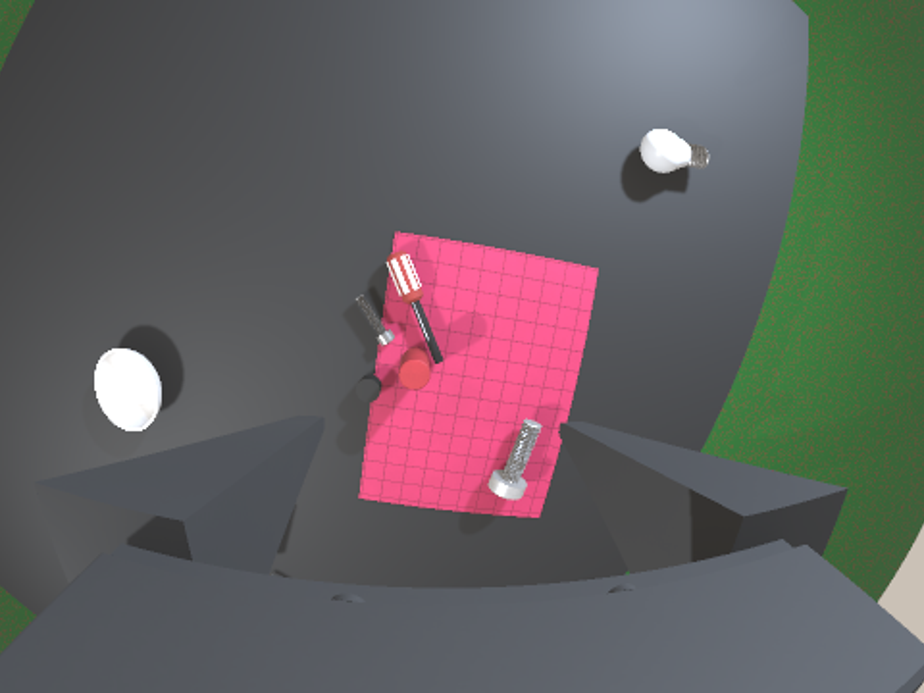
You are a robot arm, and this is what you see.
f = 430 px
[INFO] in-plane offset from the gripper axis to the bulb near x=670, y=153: 23 centimeters right; 18 centimeters up
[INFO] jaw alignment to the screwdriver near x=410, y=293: 2 centimeters left; 3 centimeters up
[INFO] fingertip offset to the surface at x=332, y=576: 11 centimeters left; 30 centimeters down; 28 centimeters forward
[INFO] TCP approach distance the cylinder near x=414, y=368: 22 centimeters
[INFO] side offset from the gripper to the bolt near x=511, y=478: 8 centimeters right
